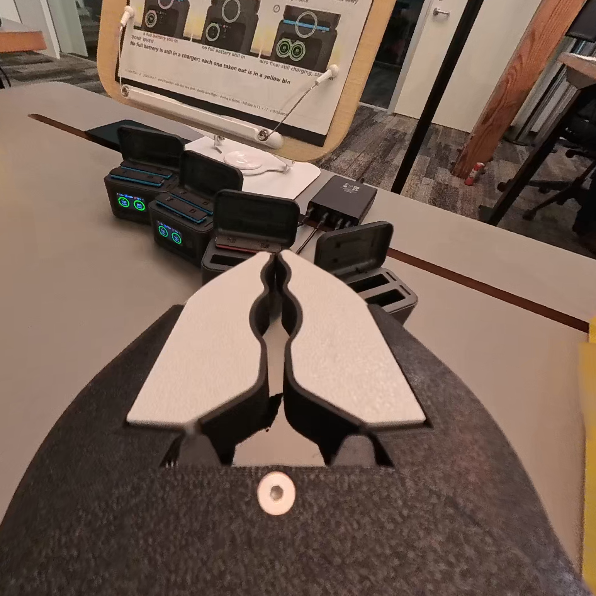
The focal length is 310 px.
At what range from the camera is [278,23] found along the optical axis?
0.964 ft

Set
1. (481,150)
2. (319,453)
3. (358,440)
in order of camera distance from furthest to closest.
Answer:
(481,150) → (319,453) → (358,440)

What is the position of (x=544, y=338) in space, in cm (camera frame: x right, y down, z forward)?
(24.4, 3.9, 33.4)

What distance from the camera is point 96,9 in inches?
126.03

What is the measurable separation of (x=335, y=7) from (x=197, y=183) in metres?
0.21

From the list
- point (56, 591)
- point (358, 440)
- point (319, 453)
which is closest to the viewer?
point (56, 591)

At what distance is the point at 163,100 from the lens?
33.0cm

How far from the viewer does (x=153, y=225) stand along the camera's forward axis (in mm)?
305

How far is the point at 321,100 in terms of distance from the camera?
302 mm

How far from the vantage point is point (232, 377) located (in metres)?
0.07

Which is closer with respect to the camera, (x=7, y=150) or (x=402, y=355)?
(x=402, y=355)

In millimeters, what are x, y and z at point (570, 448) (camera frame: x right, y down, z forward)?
(201, 111, 257)

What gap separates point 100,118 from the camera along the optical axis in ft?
1.74

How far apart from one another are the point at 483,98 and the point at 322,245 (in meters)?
3.87

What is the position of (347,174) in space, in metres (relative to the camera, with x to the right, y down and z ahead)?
(0.332, -0.857, 2.117)

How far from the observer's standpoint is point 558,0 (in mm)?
1666

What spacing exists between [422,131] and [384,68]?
2632 mm

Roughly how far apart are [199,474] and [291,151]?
334 mm

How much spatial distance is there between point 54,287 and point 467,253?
468 mm

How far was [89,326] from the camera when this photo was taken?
0.25 metres

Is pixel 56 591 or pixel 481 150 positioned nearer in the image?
pixel 56 591

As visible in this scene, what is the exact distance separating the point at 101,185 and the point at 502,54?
3819 mm

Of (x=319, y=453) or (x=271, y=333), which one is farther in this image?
(x=271, y=333)
